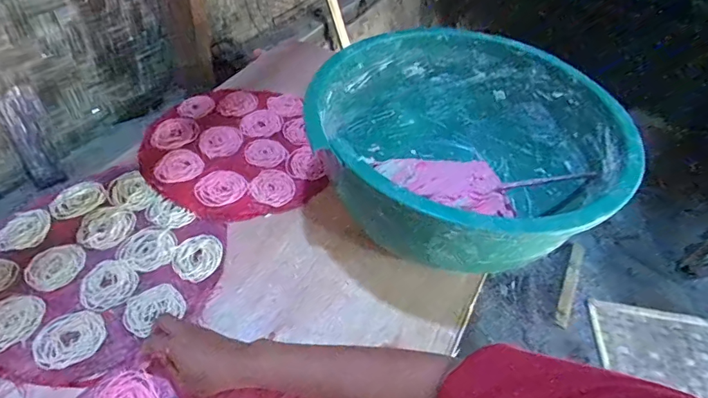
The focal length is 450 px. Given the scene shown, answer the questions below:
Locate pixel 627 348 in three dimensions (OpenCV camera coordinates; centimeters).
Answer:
(80.8, 44.0, 131.4)

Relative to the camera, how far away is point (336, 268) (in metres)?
0.674

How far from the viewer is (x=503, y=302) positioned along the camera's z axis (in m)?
1.748

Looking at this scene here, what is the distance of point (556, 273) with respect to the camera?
6.036 feet

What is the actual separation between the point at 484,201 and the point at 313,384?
1.147ft

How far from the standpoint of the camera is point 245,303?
24.68 inches

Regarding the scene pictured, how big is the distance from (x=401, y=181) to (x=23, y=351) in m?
0.568

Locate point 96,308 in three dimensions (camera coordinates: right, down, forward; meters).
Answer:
(-0.341, 0.146, 0.590)

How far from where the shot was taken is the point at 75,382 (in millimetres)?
532

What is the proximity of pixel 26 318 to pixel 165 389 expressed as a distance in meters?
0.213

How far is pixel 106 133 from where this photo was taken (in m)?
0.972

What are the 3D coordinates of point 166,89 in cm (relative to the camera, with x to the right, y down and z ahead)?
(-44.7, -26.1, 106.1)

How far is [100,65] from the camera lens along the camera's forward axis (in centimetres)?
91.0

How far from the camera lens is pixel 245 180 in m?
0.772

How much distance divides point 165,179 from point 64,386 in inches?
13.62

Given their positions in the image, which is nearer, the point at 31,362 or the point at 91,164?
the point at 31,362

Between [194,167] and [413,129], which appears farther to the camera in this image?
[413,129]

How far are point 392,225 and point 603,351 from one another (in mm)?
1082

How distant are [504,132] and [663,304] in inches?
66.13

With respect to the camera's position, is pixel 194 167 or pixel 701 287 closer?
pixel 194 167

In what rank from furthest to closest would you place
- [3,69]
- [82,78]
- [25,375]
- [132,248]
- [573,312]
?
1. [573,312]
2. [82,78]
3. [3,69]
4. [132,248]
5. [25,375]

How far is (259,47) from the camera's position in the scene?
125.3 cm

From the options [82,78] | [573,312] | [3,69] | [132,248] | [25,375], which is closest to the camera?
[25,375]
